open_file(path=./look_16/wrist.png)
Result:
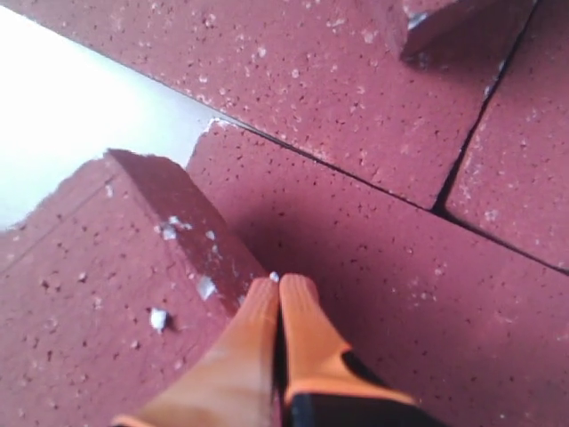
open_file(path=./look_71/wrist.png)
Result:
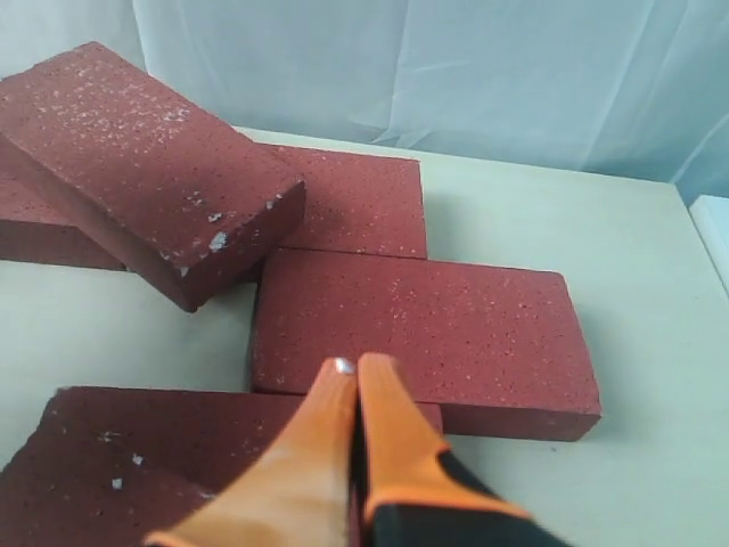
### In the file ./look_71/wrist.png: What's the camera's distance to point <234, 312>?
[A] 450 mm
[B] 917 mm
A

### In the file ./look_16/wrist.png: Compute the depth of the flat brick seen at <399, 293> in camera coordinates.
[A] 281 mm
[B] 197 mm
B

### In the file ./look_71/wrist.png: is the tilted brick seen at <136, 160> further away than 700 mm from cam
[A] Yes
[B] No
B

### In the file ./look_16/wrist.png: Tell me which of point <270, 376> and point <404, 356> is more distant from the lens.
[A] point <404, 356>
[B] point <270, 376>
A

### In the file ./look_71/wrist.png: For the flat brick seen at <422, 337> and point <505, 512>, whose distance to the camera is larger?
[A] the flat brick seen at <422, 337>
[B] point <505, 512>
A

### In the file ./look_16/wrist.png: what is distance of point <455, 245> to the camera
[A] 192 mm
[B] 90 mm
A

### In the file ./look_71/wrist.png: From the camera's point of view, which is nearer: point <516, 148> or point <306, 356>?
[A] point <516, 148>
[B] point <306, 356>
B

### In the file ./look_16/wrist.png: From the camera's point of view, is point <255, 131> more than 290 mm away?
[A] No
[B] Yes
A

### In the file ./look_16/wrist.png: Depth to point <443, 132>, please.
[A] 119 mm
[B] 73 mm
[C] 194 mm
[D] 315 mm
C

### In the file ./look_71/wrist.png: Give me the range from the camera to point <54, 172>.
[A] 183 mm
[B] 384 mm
B

